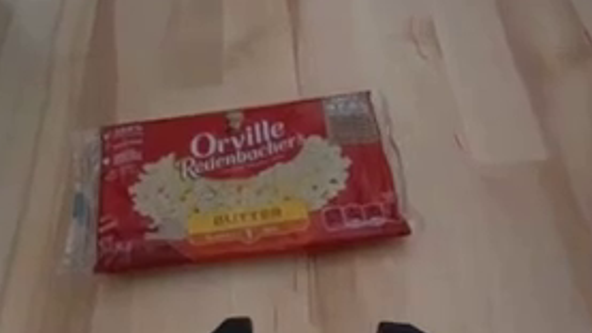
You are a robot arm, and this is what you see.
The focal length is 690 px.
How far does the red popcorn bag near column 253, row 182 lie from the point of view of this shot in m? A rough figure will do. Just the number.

0.37

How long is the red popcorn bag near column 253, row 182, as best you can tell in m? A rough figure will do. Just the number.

0.17

